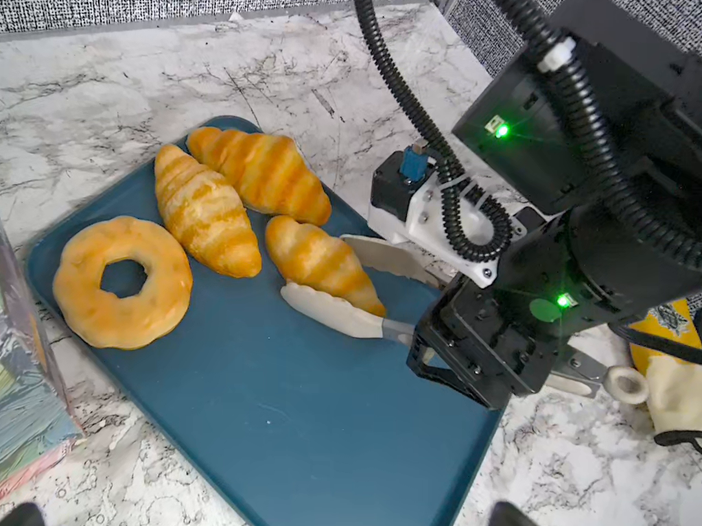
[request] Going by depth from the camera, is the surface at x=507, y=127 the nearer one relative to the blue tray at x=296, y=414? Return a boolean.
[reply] true
